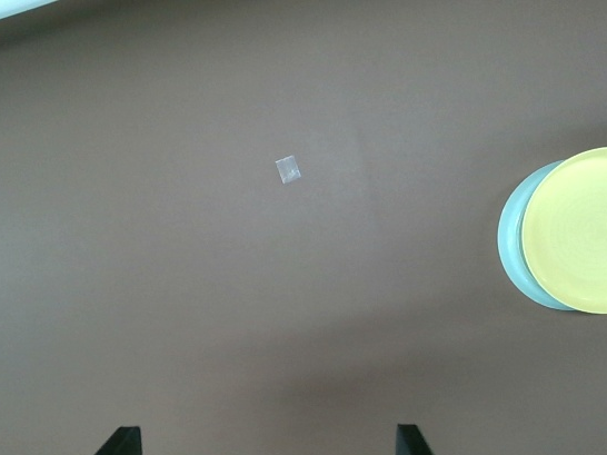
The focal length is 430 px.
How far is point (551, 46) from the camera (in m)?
0.493
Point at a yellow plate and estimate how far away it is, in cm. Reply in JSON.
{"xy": [593, 228], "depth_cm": 44.9}
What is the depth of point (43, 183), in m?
0.571
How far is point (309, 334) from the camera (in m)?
0.554
